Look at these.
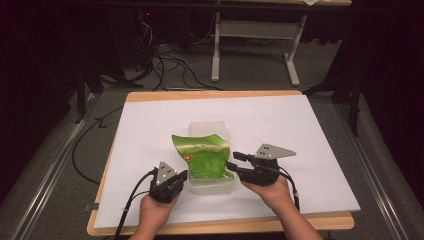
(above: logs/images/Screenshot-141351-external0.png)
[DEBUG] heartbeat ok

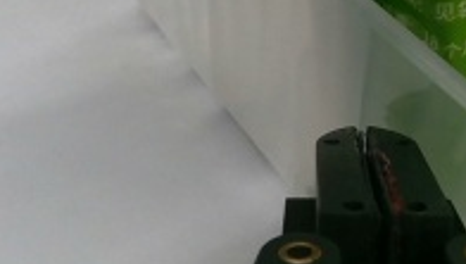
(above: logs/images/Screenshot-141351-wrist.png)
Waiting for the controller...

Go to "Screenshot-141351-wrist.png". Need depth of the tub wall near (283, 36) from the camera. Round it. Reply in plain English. 12 cm.
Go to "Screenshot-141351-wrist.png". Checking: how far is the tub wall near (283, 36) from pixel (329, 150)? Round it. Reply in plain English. About 4 cm, straight-line.
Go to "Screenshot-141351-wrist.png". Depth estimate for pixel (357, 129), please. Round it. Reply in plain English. The depth is 10 cm.
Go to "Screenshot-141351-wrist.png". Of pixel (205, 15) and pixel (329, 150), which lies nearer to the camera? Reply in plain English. Pixel (329, 150) is nearer.
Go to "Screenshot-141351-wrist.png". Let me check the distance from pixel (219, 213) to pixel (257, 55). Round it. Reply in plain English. It's about 5 cm.
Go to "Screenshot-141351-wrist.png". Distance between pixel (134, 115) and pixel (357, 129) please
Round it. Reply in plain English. ~12 cm
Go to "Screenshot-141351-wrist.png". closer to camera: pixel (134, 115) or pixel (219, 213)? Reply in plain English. Pixel (219, 213) is closest.
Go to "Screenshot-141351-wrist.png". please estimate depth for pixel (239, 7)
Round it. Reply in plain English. I'd say 14 cm.
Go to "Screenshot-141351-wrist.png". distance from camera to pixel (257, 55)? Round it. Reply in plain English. The depth is 14 cm.
